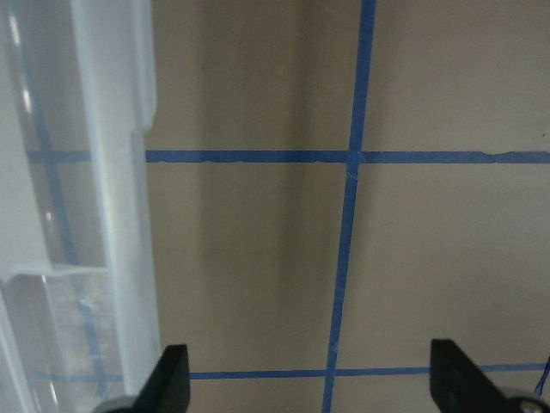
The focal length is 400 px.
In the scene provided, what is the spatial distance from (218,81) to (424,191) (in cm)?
18.8

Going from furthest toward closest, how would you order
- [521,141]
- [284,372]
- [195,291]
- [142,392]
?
[284,372]
[195,291]
[521,141]
[142,392]

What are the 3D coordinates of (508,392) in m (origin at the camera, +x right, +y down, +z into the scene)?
(0.254, 0.210, 0.439)

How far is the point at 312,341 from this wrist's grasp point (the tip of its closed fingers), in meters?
0.25

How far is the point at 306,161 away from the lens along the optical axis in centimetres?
31.6

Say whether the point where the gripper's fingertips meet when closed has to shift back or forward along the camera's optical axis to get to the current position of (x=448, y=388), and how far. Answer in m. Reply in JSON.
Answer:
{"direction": "back", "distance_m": 0.029}

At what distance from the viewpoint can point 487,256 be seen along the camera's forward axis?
36.4 cm

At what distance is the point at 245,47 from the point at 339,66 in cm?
6.9

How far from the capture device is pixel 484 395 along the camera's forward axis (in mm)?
110

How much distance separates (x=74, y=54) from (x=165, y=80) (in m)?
0.06

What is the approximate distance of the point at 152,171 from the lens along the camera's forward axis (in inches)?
12.35

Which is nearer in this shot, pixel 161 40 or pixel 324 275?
pixel 161 40

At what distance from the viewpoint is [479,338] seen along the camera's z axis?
0.41 m

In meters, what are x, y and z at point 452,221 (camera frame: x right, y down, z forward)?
(0.150, 0.015, 0.346)

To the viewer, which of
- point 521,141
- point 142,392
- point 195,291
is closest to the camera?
point 142,392

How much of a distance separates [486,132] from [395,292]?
6.43 inches

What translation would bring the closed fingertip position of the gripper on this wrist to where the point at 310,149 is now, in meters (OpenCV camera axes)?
(0.013, -0.103, 0.152)

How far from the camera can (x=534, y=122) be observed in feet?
1.02

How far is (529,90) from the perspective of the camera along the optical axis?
30.0 cm

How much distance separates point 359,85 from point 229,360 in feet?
0.96

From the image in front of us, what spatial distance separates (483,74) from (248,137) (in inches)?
7.10

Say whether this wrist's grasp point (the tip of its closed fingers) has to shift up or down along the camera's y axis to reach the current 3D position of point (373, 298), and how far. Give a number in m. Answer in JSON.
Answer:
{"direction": "down", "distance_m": 0.030}

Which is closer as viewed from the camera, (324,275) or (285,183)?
(285,183)

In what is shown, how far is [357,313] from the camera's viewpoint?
38.7 centimetres

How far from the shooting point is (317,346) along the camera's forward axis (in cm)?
40.3

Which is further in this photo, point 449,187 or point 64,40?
point 449,187

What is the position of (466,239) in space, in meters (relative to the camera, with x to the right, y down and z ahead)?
(0.166, 0.032, 0.355)
